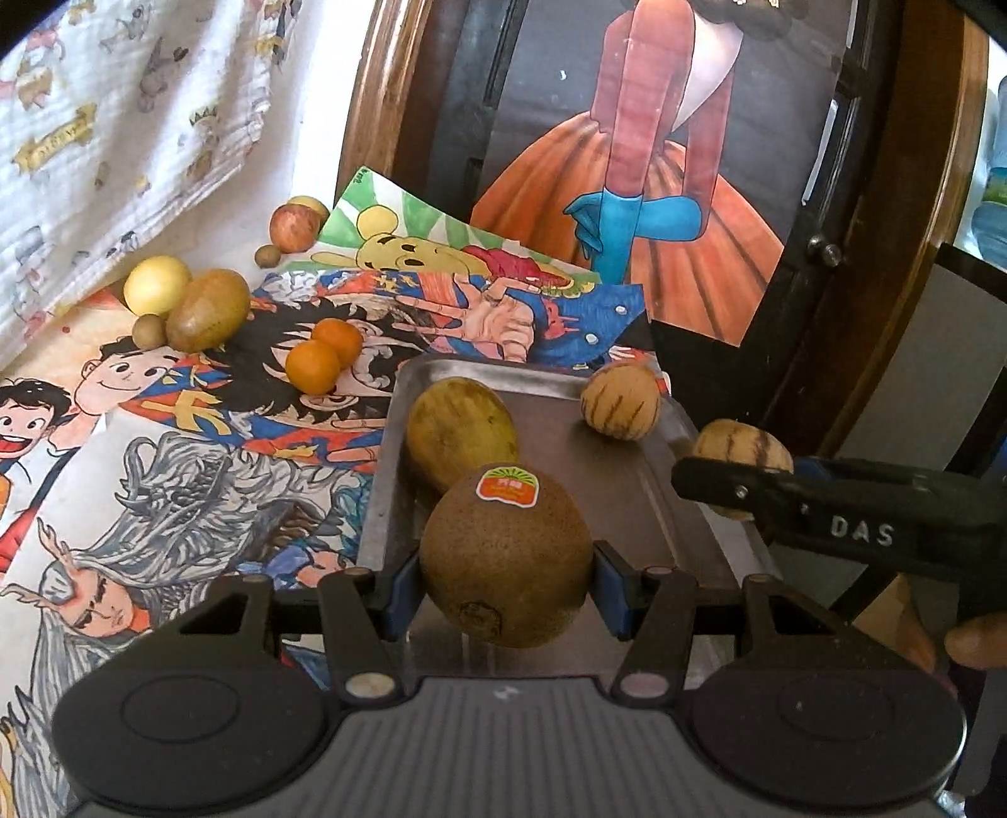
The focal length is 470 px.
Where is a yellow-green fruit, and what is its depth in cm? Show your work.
Pixel: (461, 432)
Edge pixels: (408, 450), (506, 408)
Size in pixels = sqrt((506 - 408)**2 + (450 - 408)**2) = 107 px
Physical size ~ 5.0 cm
Distance = focal length * physical size / size in pixels = 470 * 5.0 / 107 = 22.0 cm
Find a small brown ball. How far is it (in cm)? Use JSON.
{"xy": [149, 329], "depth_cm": 25.5}
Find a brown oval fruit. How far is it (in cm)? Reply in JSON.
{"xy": [208, 309], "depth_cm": 26.2}
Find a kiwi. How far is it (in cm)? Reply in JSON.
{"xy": [506, 558], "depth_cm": 11.9}
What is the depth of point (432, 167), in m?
0.72
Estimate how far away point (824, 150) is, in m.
0.63
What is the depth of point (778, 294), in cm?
81.5
